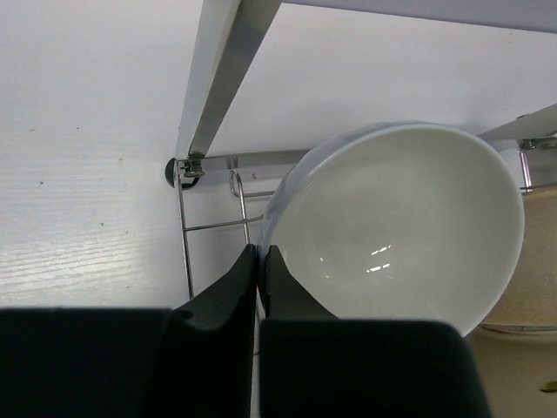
- Euclidean distance the spot at (x=70, y=82) to the white bowl located at (x=409, y=219): 22.5cm
- the white bowl located at (x=409, y=219) camera distance: 16.5cm
- spatial distance the spot at (x=483, y=156) to the spot at (x=365, y=124): 16.5cm
- which farther the spot at (x=483, y=156) or the spot at (x=70, y=82): The spot at (x=70, y=82)
- the spot at (x=251, y=286) depth: 9.9cm
- the spot at (x=96, y=135) camera range: 22.2cm
- d(the spot at (x=410, y=264), the spot at (x=96, y=135)): 20.7cm
- camera-to-spot at (x=465, y=232) distance: 15.9cm
